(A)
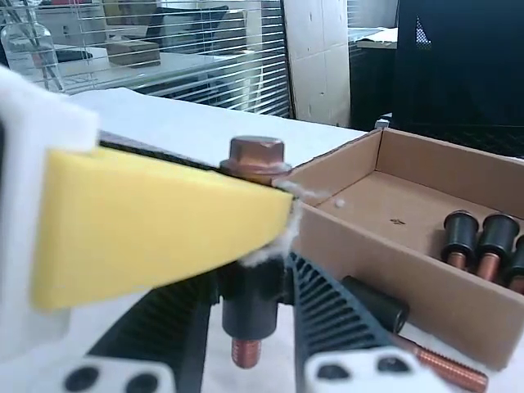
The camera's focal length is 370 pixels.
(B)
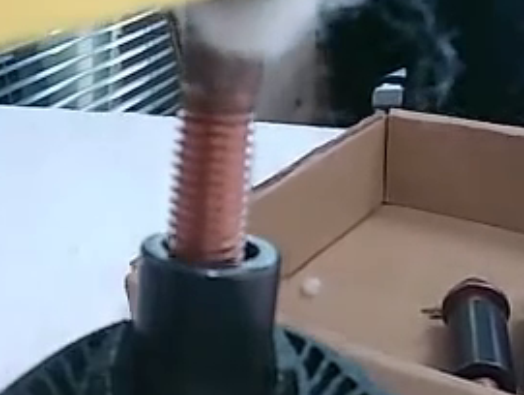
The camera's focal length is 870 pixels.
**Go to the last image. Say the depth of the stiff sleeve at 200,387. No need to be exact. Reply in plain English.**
The camera sees the stiff sleeve at 200,387 at a depth of 118 millimetres.

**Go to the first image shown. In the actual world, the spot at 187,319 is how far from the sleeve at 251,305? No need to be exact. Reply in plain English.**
distance from the spot at 187,319 to the sleeve at 251,305 is roughly 31 millimetres

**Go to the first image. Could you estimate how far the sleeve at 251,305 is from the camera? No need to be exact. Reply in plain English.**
The z-distance from the camera to the sleeve at 251,305 is 121 millimetres.

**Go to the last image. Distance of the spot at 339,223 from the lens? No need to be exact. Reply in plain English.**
The estimated depth of the spot at 339,223 from the camera is 368 millimetres.

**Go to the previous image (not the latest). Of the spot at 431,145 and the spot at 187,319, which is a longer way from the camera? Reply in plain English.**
Between the spot at 431,145 and the spot at 187,319, the greater distance from the camera belongs to the spot at 431,145.

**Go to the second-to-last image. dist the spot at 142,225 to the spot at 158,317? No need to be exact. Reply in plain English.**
Taking depth into account, the spot at 142,225 and the spot at 158,317 are 37 millimetres apart.

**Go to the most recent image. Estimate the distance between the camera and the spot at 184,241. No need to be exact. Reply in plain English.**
The camera sees the spot at 184,241 at a depth of 119 millimetres.

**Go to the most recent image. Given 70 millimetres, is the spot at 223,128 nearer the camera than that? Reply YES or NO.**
NO.

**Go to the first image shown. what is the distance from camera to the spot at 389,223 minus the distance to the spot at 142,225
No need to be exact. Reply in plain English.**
Measured from the camera, the spot at 389,223 sits behind the spot at 142,225 by 235 millimetres.

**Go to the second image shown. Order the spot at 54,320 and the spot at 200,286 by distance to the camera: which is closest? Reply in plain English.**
Of the two, the spot at 54,320 and the spot at 200,286, the one nearest the camera is the spot at 200,286.

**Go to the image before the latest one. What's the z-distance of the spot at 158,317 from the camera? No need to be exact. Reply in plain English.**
The picture puts the spot at 158,317 at a depth of 94 millimetres.

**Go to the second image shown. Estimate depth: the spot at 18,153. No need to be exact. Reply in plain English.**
The camera is separated from the spot at 18,153 by 511 millimetres.

